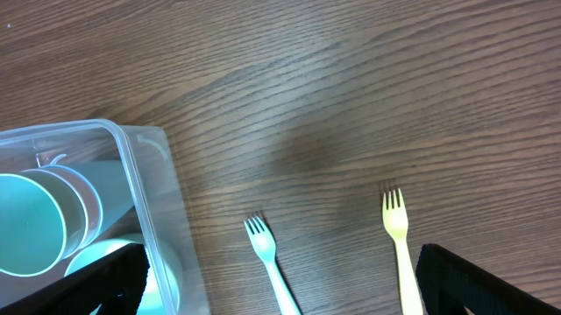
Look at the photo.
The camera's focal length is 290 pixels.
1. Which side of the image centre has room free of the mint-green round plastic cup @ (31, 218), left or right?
right
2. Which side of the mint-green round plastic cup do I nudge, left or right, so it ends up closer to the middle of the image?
left
